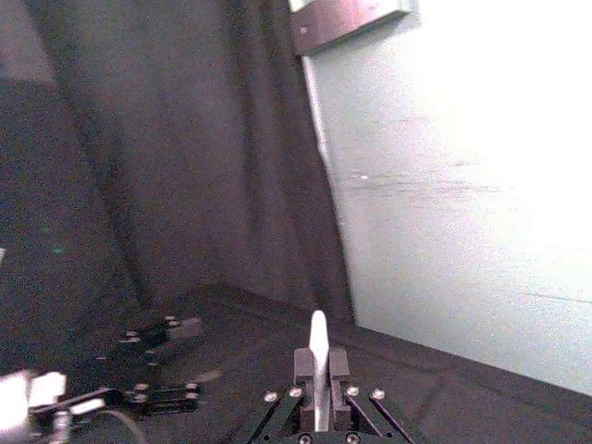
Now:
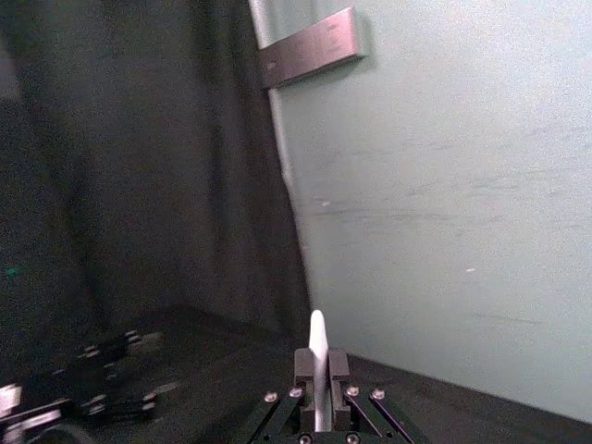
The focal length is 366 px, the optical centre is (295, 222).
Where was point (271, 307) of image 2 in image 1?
[308, 284]
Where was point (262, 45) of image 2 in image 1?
[294, 8]
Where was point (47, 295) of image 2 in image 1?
[91, 274]
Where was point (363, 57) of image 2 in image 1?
[406, 14]
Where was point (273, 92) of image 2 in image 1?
[307, 58]
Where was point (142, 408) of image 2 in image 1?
[185, 397]
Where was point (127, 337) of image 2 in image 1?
[167, 321]
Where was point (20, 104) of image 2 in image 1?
[54, 86]
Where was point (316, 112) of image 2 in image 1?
[353, 79]
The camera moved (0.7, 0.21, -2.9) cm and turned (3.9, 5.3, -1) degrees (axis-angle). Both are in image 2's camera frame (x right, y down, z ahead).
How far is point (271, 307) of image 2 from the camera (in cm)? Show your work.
In image 1: (308, 284)
Lens distortion: small
With the camera's turn undone = (308, 284) rotated by (-3.9, -5.3, 1) degrees = (273, 310)
Parallax in y = 310 - 307 = 3 px, too small to triangulate
Depth ~ 95.8 cm
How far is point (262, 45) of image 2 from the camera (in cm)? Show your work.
In image 1: (294, 8)
Lens distortion: small
With the camera's turn undone = (294, 8) rotated by (-3.9, -5.3, 1) degrees = (264, 39)
Parallax in y = 39 - 45 = -6 px, too small to triangulate
Depth ~ 86.9 cm
